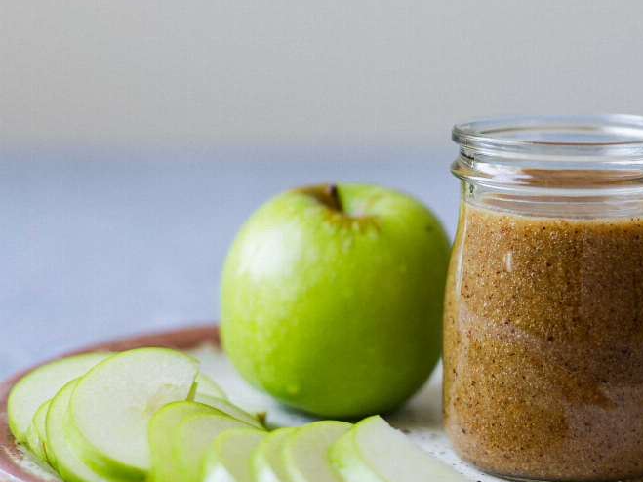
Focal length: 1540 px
**Question:** Give me the depth of the stack of apple slices at (234,454). Answer in cm. Leave out the unit.
**Answer:** 39.8

**Question:** The green apple at (336,299) less wide than 11cm?
**Answer:** yep

